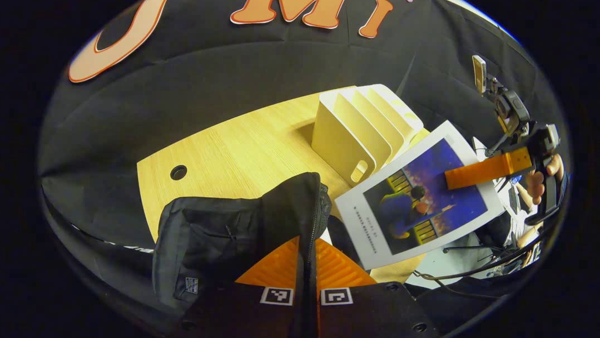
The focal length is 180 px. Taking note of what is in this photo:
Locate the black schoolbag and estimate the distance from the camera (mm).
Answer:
[208, 238], 281 mm

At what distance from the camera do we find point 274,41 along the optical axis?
0.382m

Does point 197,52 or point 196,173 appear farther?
point 196,173

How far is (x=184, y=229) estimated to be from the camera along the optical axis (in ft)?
0.895

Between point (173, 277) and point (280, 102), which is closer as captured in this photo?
point (173, 277)

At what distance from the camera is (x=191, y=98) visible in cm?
40.2

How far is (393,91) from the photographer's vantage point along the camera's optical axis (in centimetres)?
90.6

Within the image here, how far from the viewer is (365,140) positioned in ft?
1.526

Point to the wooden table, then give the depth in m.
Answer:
(236,150), 0.508 m

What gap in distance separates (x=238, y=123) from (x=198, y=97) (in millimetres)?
191

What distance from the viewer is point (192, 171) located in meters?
0.441

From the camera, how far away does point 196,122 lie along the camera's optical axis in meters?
0.492

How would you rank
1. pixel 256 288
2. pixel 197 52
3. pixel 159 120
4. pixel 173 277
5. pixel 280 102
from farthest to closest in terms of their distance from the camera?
pixel 280 102
pixel 159 120
pixel 197 52
pixel 173 277
pixel 256 288

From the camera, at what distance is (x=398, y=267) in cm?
33.8

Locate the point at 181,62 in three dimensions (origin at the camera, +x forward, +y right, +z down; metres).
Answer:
(0.280, -0.286, -0.292)

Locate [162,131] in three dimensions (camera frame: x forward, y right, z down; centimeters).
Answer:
(41.7, -42.6, -13.1)

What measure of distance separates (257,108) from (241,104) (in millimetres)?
83

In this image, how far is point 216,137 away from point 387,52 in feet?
2.942

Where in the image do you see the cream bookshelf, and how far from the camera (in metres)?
[361, 133], 0.464 metres

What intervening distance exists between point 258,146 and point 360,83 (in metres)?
0.706
